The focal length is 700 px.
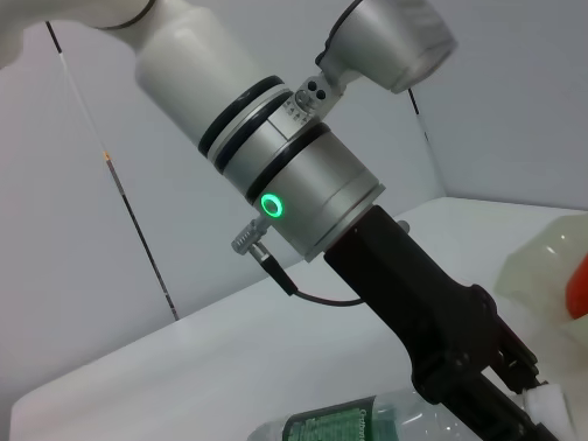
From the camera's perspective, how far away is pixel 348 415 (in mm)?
388

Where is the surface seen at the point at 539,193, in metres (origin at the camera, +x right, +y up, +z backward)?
(0.275, 0.031, -0.781)

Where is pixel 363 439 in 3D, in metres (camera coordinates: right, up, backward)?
(0.036, -0.113, -0.370)

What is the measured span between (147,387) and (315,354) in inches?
7.29

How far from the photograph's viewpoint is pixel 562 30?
25.53 inches

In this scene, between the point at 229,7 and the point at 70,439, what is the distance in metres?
0.52

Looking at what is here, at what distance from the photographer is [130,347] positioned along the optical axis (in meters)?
0.85

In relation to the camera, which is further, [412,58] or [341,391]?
[341,391]

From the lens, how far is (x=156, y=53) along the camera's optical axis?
1.194ft

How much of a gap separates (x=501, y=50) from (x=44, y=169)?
1.754 ft

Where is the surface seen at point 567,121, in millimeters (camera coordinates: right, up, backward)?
(273, 98, -693)

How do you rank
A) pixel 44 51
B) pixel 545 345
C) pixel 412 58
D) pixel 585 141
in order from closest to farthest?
pixel 412 58
pixel 545 345
pixel 585 141
pixel 44 51

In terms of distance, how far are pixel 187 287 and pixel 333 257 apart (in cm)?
58.6

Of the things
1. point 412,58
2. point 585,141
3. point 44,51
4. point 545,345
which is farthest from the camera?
point 44,51

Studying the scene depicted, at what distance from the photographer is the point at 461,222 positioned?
0.84 m

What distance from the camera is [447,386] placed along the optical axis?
1.100ft

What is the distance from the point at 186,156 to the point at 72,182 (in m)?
0.14

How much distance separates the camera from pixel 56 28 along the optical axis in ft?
2.69

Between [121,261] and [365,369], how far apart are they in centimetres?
42.4

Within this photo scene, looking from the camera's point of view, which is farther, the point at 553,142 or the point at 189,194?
the point at 189,194

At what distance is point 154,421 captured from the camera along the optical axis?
2.058 feet

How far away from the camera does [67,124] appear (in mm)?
841

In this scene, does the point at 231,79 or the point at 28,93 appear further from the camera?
the point at 28,93
